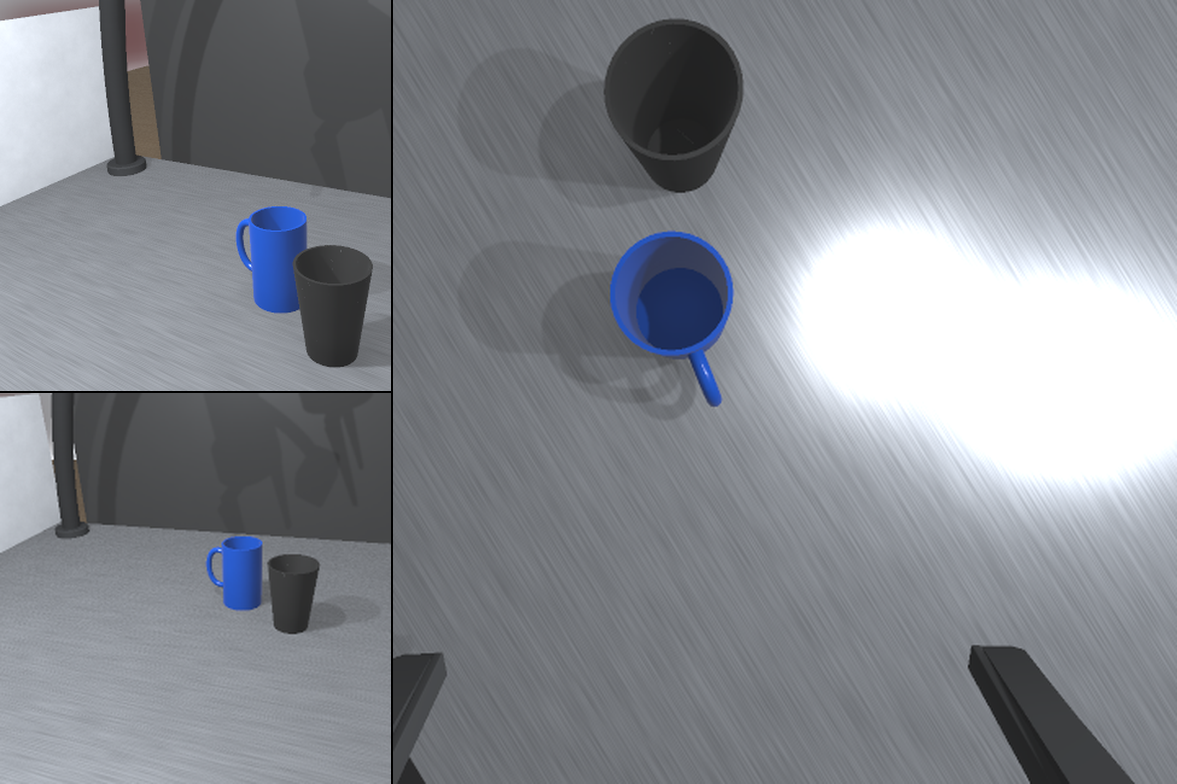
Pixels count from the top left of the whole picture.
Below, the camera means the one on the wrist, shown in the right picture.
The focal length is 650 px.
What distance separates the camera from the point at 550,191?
0.46 meters

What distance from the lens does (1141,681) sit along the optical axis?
20.59 inches

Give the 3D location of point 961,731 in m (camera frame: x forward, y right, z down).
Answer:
(0.509, 0.126, 0.249)

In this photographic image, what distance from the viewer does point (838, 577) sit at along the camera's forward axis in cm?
49.4

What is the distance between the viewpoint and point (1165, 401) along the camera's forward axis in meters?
0.52

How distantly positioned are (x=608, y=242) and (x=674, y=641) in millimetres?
302

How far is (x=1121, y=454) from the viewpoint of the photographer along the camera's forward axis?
51.6cm

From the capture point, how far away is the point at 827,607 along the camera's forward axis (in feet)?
1.62

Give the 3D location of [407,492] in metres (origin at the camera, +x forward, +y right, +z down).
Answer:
(0.452, -0.285, 0.077)

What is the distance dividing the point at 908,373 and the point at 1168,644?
26.9cm

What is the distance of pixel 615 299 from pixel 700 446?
0.510ft

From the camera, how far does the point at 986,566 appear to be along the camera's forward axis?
50.7 cm

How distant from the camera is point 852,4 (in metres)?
0.48

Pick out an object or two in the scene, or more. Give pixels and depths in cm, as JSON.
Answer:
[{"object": "mug", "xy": [674, 299], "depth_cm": 46.9}, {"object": "cup", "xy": [674, 100], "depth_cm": 44.0}]
